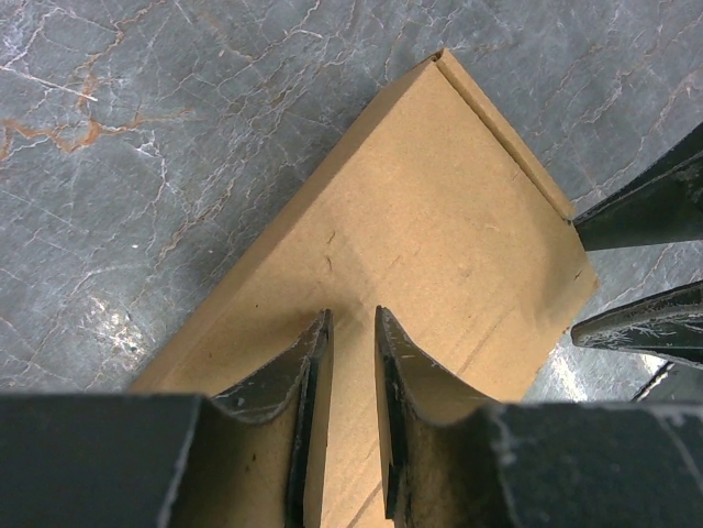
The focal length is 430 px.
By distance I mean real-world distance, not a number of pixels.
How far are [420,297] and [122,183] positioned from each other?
125mm

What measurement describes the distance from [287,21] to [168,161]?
80 millimetres

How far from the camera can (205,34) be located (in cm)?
17.5

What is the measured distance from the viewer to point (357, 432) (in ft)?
0.52

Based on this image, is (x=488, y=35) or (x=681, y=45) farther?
(x=681, y=45)

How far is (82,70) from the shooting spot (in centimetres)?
16.1

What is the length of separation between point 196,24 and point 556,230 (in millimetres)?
173

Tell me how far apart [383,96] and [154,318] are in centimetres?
13.1

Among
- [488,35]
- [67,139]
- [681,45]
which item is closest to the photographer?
[67,139]

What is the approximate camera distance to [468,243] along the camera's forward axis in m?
0.17

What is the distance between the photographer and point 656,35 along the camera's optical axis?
26.6 centimetres

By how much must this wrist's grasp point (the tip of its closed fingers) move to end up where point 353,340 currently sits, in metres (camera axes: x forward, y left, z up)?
(0.006, 0.000, -0.008)

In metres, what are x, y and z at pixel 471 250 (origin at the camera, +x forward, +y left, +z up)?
(0.169, -0.045, 0.006)

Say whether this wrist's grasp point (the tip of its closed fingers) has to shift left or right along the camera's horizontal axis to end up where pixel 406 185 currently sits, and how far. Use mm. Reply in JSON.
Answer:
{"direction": "right", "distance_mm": 20}

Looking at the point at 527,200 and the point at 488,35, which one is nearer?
the point at 527,200

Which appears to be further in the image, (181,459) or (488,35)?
(488,35)

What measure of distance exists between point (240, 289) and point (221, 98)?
8.9 centimetres

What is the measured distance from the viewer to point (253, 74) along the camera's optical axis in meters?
0.18

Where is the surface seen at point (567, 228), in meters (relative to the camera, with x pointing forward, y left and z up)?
(0.187, -0.091, 0.016)

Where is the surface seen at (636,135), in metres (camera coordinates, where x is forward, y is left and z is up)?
(0.268, -0.175, 0.081)

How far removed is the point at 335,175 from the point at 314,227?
0.02 metres

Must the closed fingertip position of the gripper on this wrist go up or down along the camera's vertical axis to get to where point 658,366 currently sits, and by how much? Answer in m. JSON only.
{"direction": "down", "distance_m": 0.051}

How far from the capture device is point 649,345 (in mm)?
171

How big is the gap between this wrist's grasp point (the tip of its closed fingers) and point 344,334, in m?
0.007

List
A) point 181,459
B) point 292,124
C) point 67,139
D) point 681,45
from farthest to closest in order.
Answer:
point 681,45
point 292,124
point 67,139
point 181,459

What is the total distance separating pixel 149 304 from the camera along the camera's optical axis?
0.576 ft

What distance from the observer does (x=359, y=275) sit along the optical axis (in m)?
0.15
